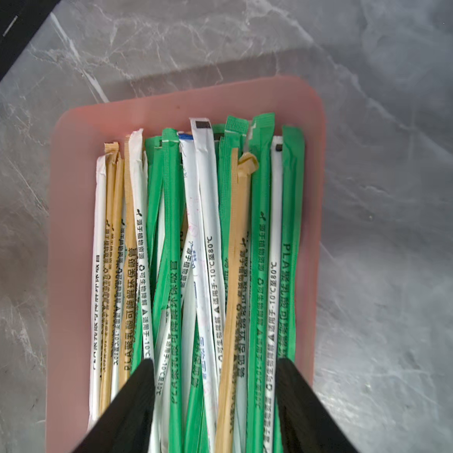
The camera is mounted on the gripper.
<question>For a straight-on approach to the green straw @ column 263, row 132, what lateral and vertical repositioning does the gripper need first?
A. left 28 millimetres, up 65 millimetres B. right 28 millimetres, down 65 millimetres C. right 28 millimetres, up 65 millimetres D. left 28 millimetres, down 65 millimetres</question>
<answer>C. right 28 millimetres, up 65 millimetres</answer>
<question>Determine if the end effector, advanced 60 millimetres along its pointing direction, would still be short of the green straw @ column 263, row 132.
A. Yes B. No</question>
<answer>A. Yes</answer>
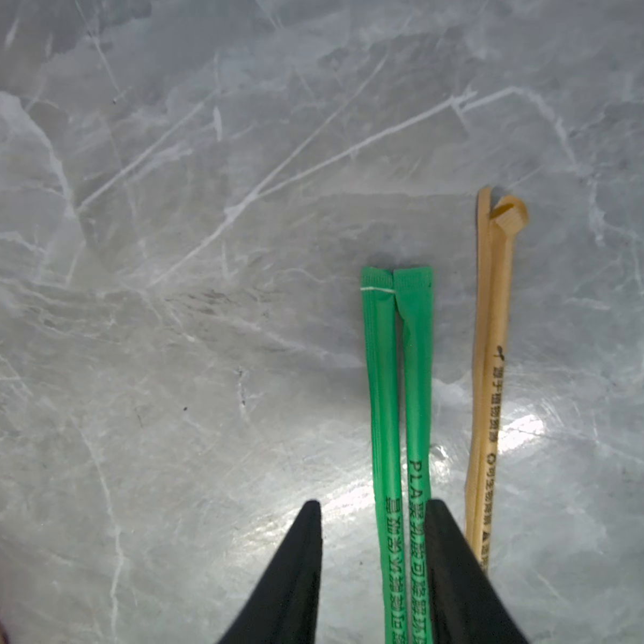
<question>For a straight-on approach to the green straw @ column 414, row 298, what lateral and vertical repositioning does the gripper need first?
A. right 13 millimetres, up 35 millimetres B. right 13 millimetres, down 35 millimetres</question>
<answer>A. right 13 millimetres, up 35 millimetres</answer>
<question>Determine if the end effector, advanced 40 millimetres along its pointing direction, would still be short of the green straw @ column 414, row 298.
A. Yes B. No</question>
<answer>A. Yes</answer>
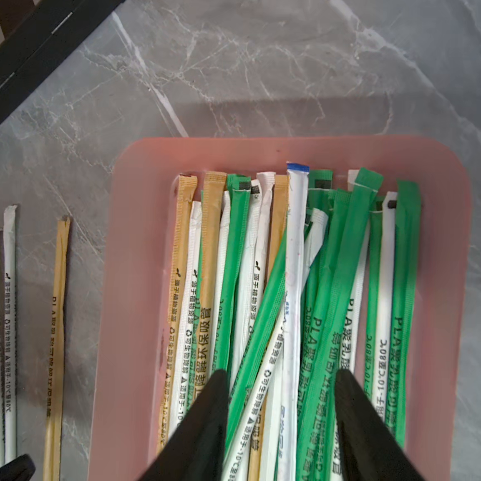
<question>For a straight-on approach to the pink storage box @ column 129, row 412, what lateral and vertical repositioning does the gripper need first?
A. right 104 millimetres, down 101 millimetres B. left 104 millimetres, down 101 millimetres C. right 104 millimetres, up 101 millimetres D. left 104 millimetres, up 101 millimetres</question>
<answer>B. left 104 millimetres, down 101 millimetres</answer>
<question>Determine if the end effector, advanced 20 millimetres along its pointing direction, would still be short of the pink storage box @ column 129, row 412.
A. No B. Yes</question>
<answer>B. Yes</answer>
